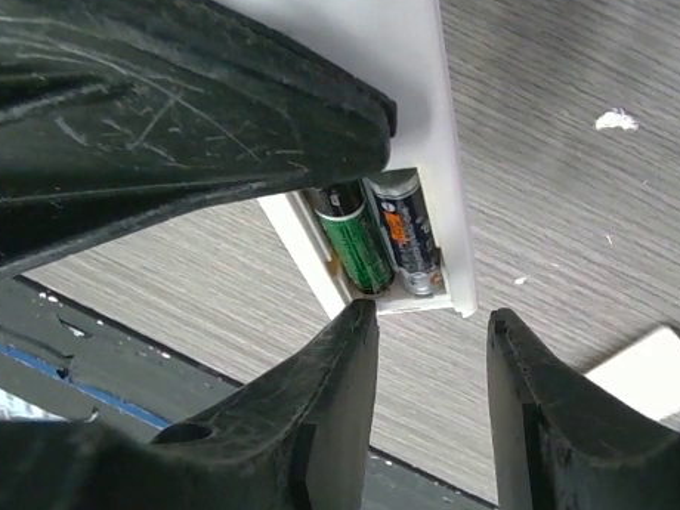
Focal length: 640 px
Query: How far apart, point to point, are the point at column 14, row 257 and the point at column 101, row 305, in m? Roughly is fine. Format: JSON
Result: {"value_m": 0.22}
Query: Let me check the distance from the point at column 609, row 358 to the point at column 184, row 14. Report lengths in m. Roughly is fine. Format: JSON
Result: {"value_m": 0.18}
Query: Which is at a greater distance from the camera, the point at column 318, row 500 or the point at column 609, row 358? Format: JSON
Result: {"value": "point at column 609, row 358"}
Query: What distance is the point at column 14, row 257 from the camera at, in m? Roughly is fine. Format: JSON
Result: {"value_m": 0.10}
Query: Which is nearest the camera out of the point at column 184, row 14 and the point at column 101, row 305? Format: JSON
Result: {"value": "point at column 184, row 14"}
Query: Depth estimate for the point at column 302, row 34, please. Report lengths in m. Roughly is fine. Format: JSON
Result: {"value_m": 0.08}
